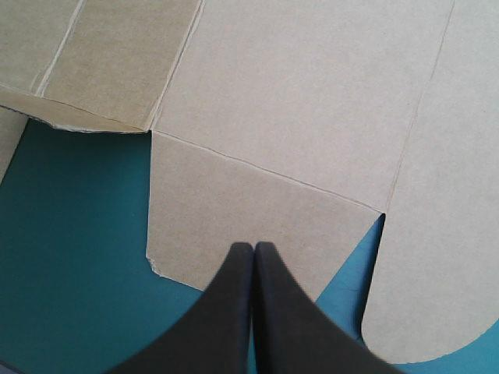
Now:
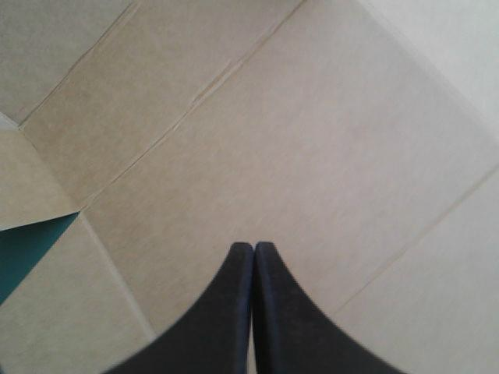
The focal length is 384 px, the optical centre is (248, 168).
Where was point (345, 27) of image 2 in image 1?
out of view
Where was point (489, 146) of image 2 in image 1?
out of view
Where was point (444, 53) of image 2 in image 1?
out of view
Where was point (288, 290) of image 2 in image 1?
on the gripper
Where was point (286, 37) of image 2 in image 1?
out of view
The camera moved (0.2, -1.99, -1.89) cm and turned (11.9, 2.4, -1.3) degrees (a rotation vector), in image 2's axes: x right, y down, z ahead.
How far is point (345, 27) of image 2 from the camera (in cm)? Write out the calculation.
Same point in image 1: out of view, so can't triangulate
Depth by eye ≈ 37.9 cm
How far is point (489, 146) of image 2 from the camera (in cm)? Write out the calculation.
Same point in image 1: out of view, so can't triangulate
Depth by eye ≈ 33.9 cm
